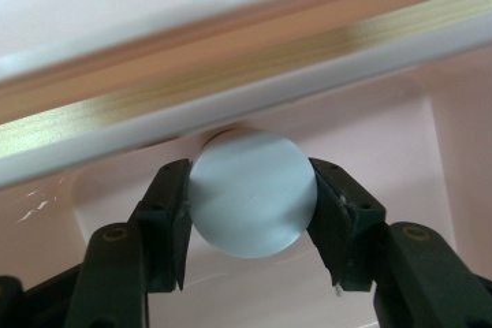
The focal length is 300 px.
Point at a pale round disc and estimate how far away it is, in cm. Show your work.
Pixel: (253, 181)
Edges: (189, 194), (316, 194)
Span in pixels = 316 − 189 = 127 px
Real span ≈ 3.8 cm
Depth = focal length × real span / span in pixels = 300 × 3.8 / 127 = 9.0 cm
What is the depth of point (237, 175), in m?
0.085
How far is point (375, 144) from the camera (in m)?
0.164
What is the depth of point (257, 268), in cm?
17.2
